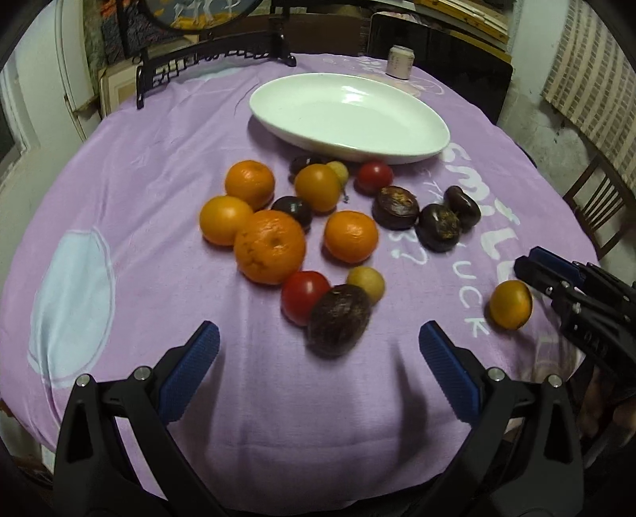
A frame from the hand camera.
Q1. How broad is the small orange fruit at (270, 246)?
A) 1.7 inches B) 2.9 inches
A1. A) 1.7 inches

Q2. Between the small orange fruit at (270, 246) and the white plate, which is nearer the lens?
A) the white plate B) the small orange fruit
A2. B) the small orange fruit

